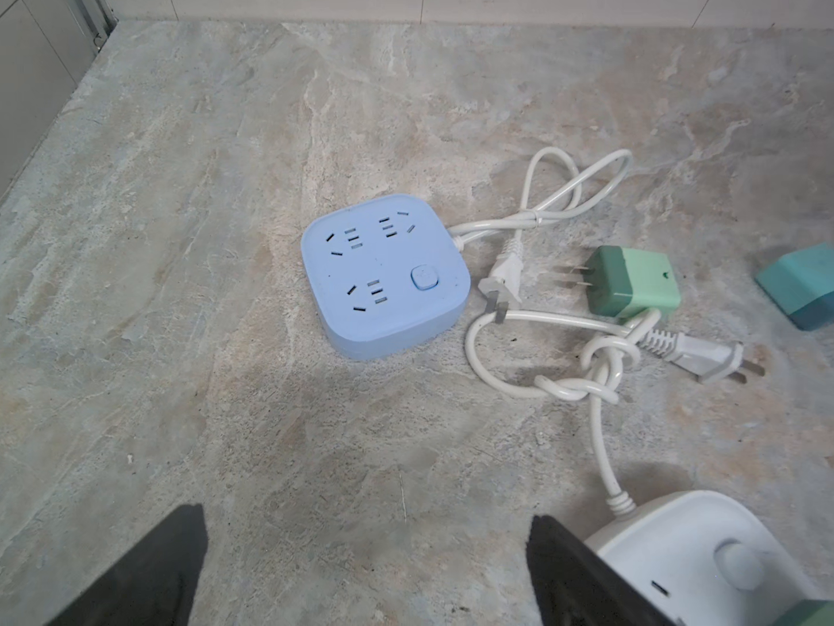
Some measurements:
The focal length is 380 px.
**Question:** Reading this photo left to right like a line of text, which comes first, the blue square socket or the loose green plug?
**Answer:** the blue square socket

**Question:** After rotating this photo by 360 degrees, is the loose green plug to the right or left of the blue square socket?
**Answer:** right

